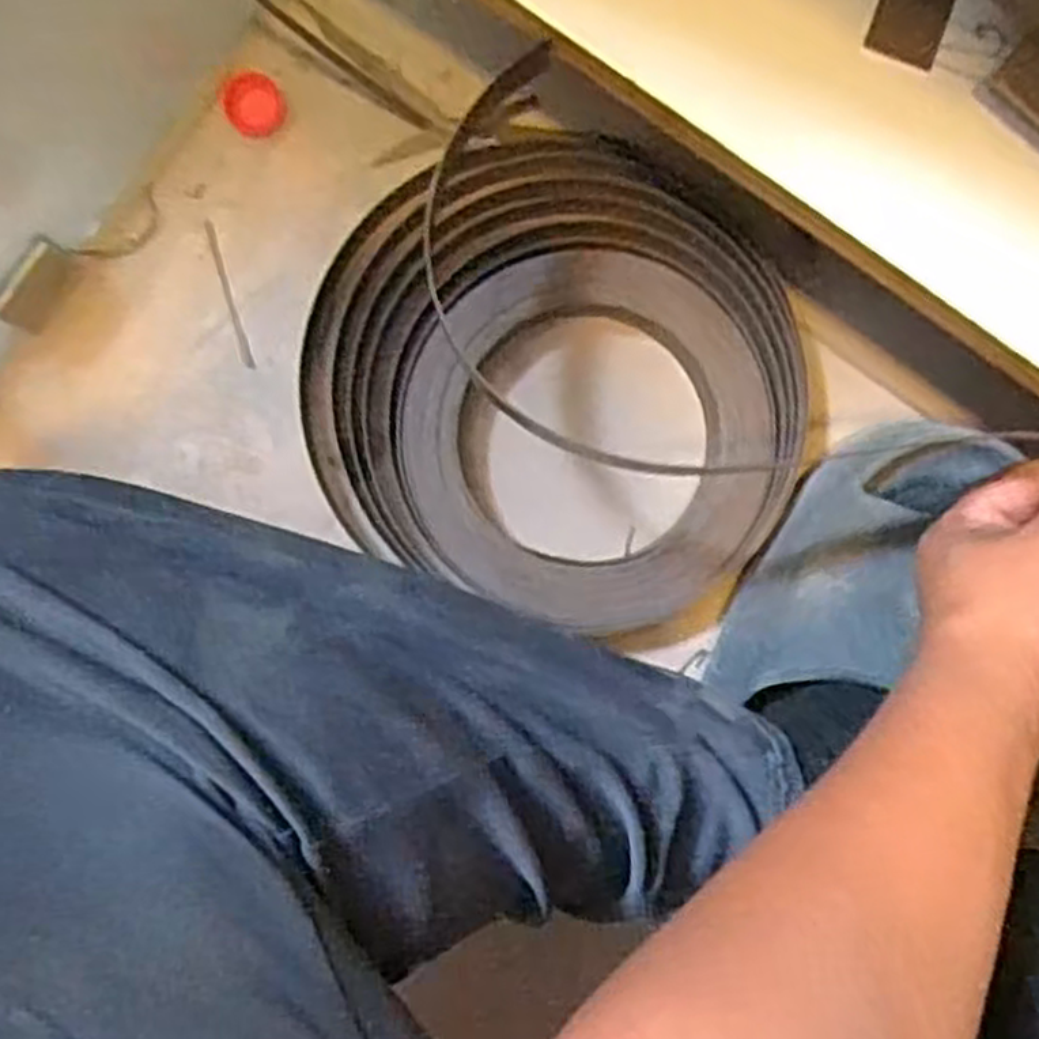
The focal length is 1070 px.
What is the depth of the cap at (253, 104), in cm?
54.3
